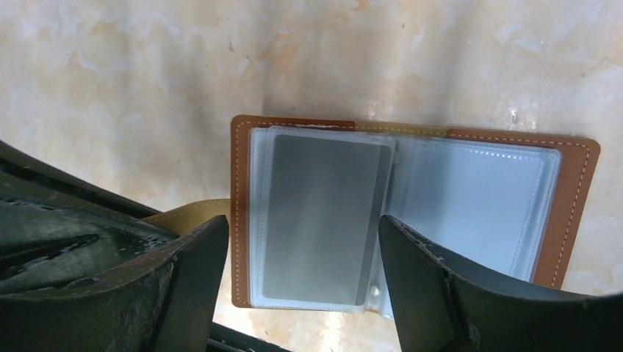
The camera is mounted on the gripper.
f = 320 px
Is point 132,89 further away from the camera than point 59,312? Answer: Yep.
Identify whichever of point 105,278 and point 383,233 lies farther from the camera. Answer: Point 383,233.
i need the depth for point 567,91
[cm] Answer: 12.9cm.
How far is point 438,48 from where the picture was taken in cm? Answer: 13.9cm.
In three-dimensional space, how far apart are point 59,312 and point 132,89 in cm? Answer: 17.7cm.
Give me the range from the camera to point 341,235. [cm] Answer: 15.8cm.
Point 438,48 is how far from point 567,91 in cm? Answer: 5.5cm.
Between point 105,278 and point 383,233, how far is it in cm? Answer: 10.3cm.
